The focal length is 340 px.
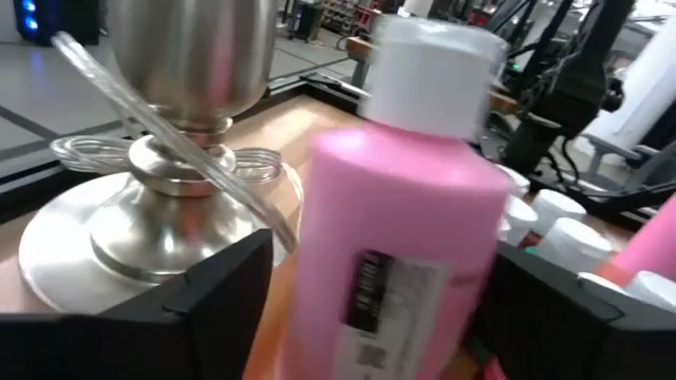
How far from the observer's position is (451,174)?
71mm

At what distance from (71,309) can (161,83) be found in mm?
92

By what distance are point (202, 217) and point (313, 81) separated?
46.9cm

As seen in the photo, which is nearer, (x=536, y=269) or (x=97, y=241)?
(x=536, y=269)

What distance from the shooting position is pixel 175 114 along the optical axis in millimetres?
127

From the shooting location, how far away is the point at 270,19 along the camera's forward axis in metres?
0.133

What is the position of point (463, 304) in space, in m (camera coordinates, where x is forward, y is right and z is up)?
(0.080, 0.029, -0.026)

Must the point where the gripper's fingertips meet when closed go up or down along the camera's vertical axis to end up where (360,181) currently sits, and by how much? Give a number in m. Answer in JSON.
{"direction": "up", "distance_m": 0.022}

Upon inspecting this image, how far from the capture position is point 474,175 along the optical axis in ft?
0.236

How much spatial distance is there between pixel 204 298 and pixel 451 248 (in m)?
0.050

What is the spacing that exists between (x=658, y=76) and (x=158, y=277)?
16.103 ft

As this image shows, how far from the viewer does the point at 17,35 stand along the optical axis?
2.449m

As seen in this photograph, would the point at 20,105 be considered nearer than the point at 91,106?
Yes

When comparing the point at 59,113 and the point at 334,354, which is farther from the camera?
the point at 59,113

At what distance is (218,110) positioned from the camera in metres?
0.131

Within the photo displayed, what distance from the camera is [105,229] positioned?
0.157 m

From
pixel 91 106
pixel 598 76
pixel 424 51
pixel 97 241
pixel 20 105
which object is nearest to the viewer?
pixel 424 51

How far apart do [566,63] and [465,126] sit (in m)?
0.483

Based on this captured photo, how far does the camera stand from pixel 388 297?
7.6cm

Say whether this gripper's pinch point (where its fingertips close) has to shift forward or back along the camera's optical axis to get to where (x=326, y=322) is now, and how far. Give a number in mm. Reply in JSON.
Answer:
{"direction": "back", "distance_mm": 26}

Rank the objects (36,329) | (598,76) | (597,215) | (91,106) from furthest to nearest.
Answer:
1. (91,106)
2. (597,215)
3. (598,76)
4. (36,329)

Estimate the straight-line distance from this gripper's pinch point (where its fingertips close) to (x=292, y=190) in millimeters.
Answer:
209

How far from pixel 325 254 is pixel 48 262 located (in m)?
0.134

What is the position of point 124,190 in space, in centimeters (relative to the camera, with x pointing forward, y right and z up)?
(17.6, -11.2, 0.1)

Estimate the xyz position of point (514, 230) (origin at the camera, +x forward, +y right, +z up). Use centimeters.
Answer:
(16.8, 8.6, -1.8)

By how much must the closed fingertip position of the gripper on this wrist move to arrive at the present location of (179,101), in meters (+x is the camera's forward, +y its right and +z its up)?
(0.012, -0.068, 0.052)

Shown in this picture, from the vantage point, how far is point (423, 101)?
7.6 cm
